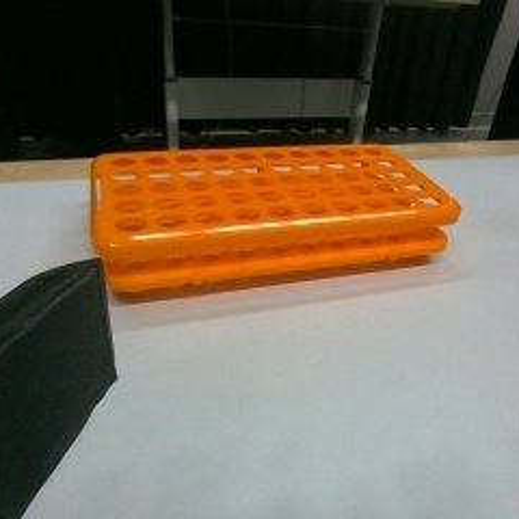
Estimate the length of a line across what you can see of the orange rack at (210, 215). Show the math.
True span ≈ 24.1 cm
Edges: (91, 223), (458, 208)
Span in the image = √((458 − 91)² + (223 − 208)²) = 367 px
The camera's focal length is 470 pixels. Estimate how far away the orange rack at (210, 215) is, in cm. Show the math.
Depth = focal length × true span / span in the image = 470 × 24.1 / 367 = 30.9 cm
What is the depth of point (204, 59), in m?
1.93
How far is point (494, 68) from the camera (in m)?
2.60
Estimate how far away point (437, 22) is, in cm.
231.7
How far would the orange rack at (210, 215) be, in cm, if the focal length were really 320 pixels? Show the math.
Depth = focal length × true span / span in the image = 320 × 24.1 / 367 = 21.0 cm
